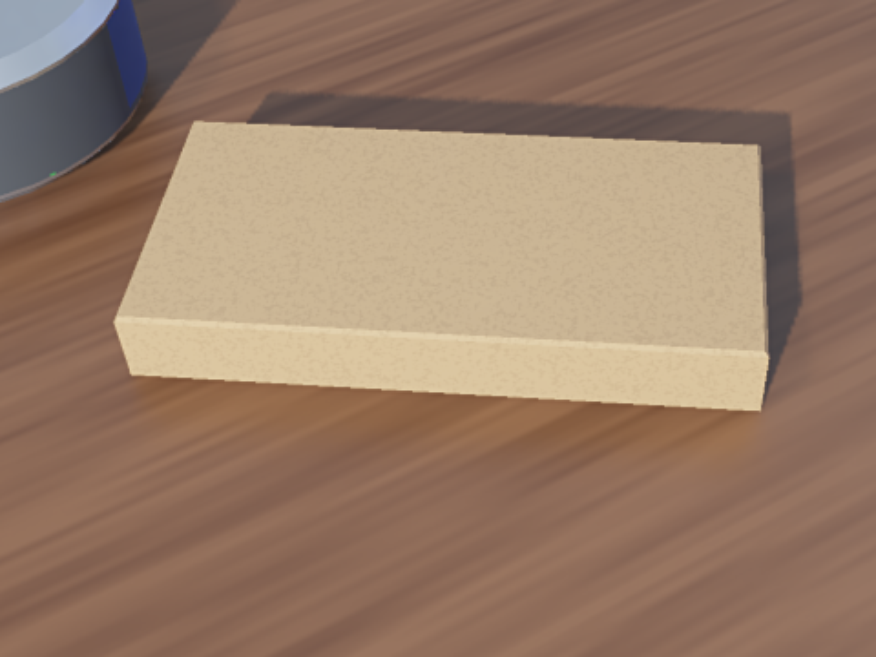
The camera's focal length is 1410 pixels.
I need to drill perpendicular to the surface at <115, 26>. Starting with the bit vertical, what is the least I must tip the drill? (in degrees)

89°

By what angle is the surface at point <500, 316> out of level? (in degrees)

0°

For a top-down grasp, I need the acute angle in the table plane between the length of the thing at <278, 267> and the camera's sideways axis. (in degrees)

8°

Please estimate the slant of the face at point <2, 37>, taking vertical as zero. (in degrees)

90°

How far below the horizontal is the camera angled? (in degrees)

46°

